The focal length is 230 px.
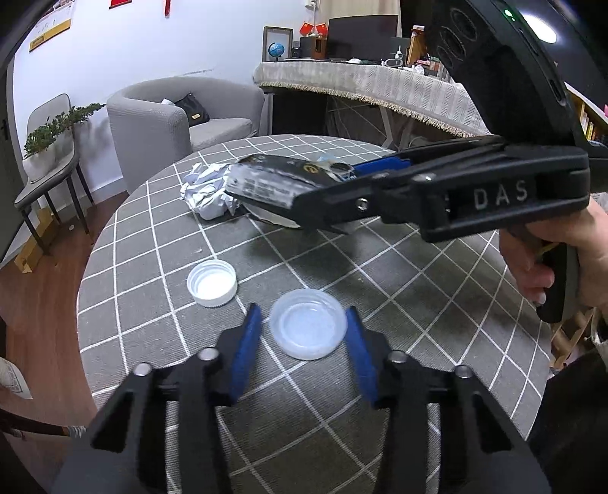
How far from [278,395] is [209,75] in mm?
1675

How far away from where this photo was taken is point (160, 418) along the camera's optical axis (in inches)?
1.93

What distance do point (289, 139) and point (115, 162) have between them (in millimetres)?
1412

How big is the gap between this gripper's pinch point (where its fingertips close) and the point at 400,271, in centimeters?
8.1

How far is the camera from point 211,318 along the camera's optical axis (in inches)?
4.86

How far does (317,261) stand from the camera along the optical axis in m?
0.162

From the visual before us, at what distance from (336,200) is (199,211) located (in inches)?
4.94

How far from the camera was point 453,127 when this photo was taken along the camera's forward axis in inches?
23.51

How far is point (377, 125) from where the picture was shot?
4.190 feet

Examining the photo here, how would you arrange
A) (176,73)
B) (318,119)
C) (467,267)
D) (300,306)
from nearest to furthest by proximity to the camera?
(300,306)
(467,267)
(176,73)
(318,119)

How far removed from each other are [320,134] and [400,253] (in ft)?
5.725

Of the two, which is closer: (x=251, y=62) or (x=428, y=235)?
(x=428, y=235)

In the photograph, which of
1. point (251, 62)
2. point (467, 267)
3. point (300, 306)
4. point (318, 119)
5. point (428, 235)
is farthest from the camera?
point (318, 119)

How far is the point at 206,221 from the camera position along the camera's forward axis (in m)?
0.185

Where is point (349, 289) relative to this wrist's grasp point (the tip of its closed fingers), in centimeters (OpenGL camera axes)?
(3.0, 1.1, -1.6)

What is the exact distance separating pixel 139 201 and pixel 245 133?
1.017m

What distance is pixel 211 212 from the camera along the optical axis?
0.573ft

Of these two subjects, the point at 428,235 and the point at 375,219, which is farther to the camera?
the point at 375,219

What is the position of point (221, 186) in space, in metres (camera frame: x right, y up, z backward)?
(-0.064, 0.052, -0.172)

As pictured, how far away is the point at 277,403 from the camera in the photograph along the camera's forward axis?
93mm

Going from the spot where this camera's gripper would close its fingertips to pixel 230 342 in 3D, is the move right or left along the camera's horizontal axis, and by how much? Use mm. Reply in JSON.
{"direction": "left", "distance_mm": 29}

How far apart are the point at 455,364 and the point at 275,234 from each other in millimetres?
158

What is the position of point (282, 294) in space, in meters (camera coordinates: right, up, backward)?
(-0.012, -0.026, -0.140)

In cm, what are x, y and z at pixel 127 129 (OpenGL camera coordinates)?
(-69.2, 48.4, -63.5)

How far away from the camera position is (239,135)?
39.72 inches

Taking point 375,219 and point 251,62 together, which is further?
point 251,62

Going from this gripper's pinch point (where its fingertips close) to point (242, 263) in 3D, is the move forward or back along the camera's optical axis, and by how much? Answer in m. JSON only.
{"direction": "forward", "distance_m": 0.025}
